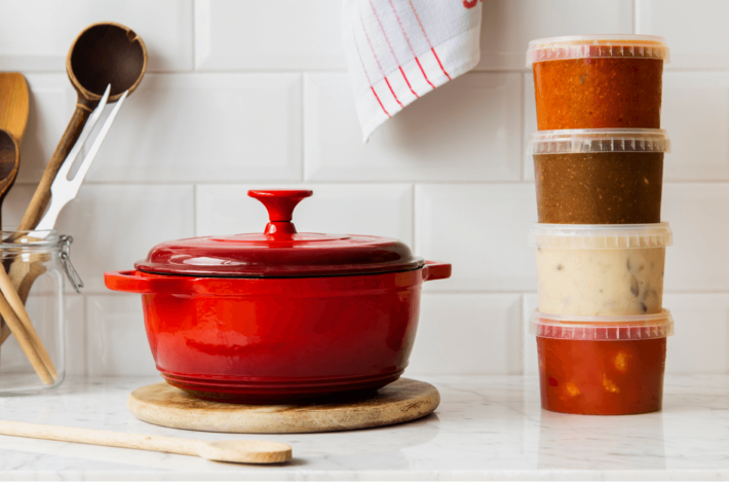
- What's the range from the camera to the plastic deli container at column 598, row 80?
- 99.6 centimeters
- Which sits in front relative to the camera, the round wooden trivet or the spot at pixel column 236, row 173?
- The round wooden trivet
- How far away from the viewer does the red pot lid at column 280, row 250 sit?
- 95.4 centimeters
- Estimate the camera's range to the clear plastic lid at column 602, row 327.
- 100.9 centimeters
